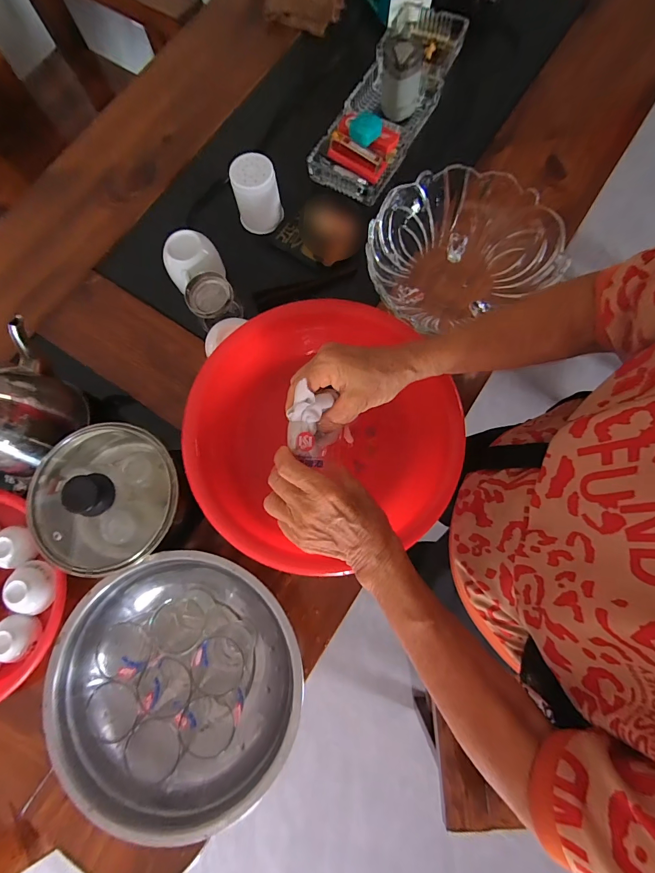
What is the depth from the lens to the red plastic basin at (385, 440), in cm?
45.1
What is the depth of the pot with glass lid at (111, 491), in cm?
43.0
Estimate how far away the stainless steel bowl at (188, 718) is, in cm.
40.7
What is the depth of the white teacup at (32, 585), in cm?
44.6
